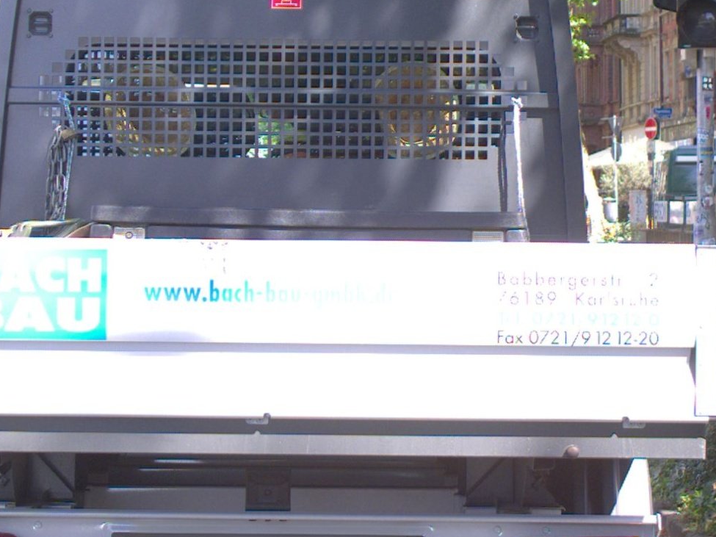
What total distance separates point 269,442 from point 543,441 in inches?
24.7

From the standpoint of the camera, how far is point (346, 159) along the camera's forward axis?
816 cm

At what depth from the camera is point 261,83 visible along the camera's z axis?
8.01 metres

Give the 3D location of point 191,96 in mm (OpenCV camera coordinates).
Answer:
(-539, -554, 8143)

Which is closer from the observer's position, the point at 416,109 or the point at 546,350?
the point at 546,350

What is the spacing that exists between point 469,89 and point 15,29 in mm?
1469

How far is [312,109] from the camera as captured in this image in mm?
8020

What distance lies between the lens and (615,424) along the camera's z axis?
5.76 m

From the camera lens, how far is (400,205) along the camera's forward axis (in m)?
8.16

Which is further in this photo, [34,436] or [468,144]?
[468,144]

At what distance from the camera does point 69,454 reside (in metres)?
5.78

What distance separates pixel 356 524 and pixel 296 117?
5.55 ft

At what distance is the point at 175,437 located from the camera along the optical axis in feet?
18.9

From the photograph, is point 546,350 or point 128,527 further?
point 128,527

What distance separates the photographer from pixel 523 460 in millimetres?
5763

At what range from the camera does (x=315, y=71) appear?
26.8ft

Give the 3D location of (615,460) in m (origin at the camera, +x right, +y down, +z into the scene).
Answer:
(0.59, 0.44, 5.78)

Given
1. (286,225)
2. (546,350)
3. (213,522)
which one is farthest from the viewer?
(286,225)

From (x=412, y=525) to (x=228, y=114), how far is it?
1718 millimetres

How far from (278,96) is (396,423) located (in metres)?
2.58

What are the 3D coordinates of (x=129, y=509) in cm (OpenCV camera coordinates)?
(-64, 67, 703)

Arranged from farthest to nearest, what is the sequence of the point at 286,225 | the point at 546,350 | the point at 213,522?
the point at 286,225, the point at 213,522, the point at 546,350

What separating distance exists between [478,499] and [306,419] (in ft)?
3.46
